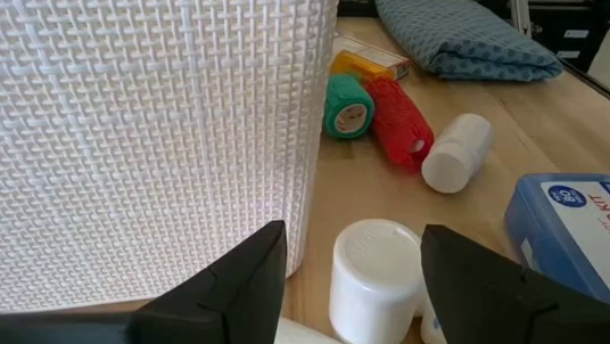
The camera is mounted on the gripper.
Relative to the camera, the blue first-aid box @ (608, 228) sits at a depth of 0.199 m.
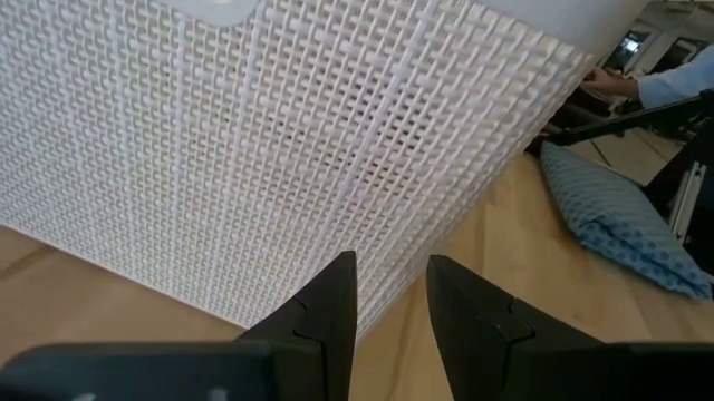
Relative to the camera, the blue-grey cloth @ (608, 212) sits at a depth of 0.441 m.
